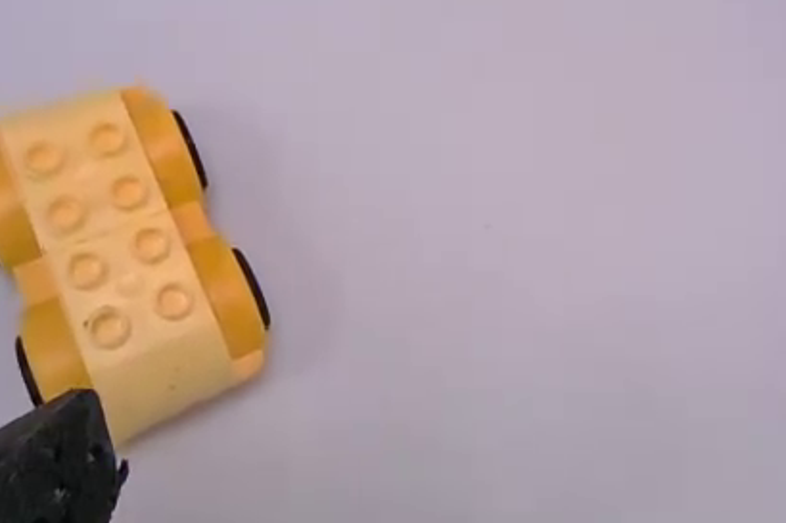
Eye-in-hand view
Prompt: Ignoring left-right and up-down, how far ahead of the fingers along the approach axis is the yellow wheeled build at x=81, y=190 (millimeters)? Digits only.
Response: 96

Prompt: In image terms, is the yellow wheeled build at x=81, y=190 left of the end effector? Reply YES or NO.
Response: YES.

